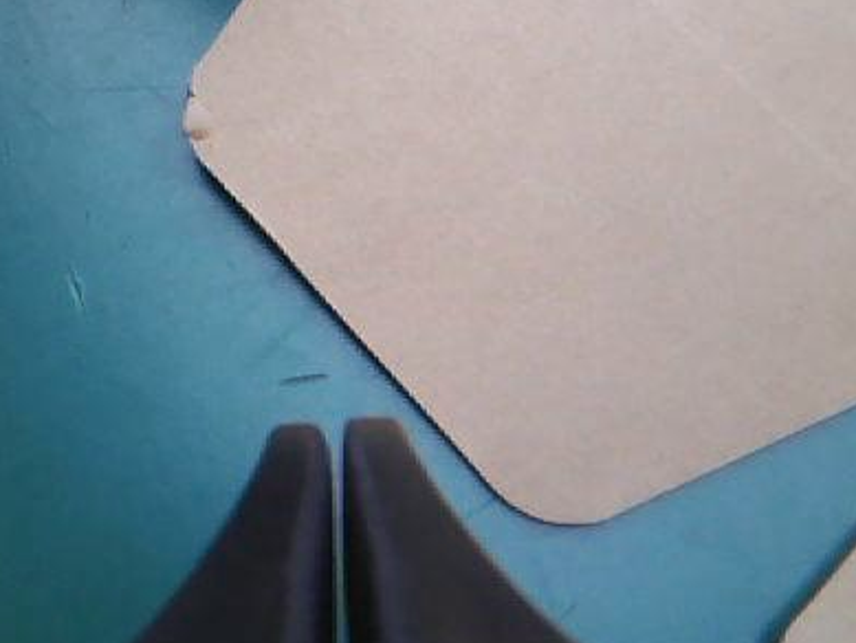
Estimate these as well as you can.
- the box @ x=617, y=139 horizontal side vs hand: right
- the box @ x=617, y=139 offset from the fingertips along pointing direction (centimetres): 12.5
